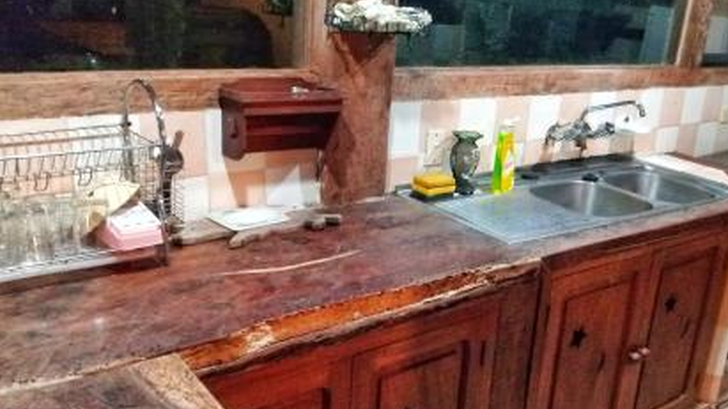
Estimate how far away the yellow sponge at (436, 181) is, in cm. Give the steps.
Edges: (412, 181), (454, 181)
True size ≈ 12.4 cm
Apparent size = 454 - 412 = 42 px
Focal length ≈ 690 px
Distance from the camera = focal length * true size / apparent size = 690 * 12.4 / 42 = 203.7 cm
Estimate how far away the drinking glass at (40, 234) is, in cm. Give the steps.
Edges: (35, 200), (45, 260)
True size ≈ 12.1 cm
Apparent size = sqrt((45 - 35)^2 + (260 - 200)^2) = 61 px
Distance from the camera = focal length * true size / apparent size = 690 * 12.1 / 61 = 136.9 cm
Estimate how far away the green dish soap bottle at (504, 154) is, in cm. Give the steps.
Edges: (506, 123), (501, 193)
True size ≈ 21.5 cm
Apparent size = sqrt((506 - 501)^2 + (193 - 123)^2) = 70 px
Distance from the camera = focal length * true size / apparent size = 690 * 21.5 / 70 = 211.9 cm
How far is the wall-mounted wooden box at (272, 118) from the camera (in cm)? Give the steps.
Edges: (221, 120), (341, 111)
True size ≈ 29.0 cm
Apparent size = sqrt((341 - 221)^2 + (120 - 111)^2) = 120 px
Distance from the camera = focal length * true size / apparent size = 690 * 29.0 / 120 = 166.8 cm
